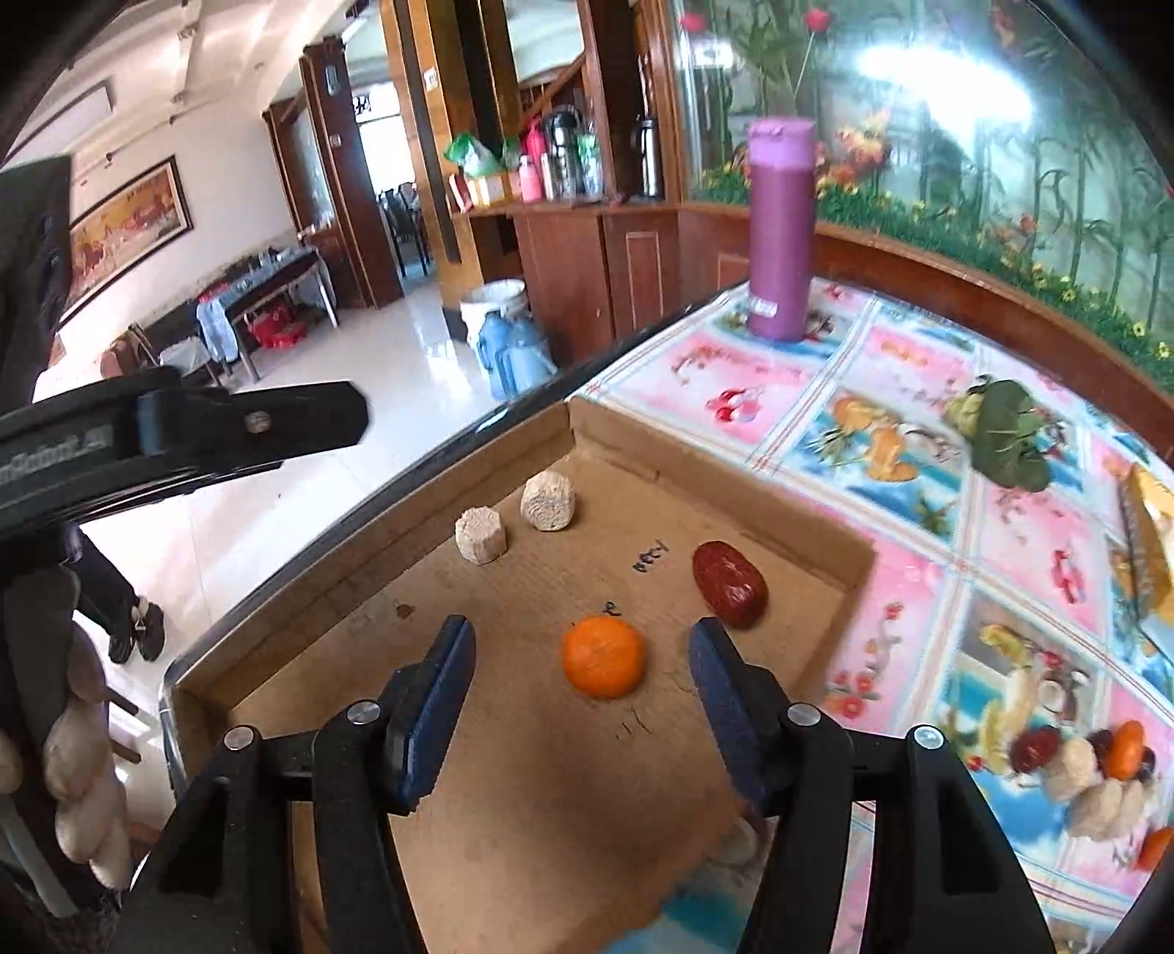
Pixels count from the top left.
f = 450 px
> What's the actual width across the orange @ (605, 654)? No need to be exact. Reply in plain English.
The true width of the orange @ (605, 654) is 33 millimeters.
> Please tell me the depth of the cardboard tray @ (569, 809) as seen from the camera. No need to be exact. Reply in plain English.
The depth of the cardboard tray @ (569, 809) is 145 millimeters.
